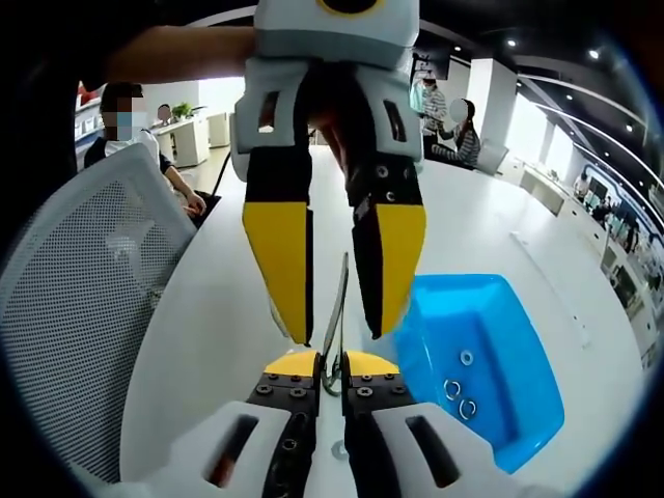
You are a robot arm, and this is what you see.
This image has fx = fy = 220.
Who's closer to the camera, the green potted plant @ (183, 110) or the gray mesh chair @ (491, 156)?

gray mesh chair

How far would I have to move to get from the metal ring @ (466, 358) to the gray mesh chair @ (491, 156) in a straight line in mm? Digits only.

2328

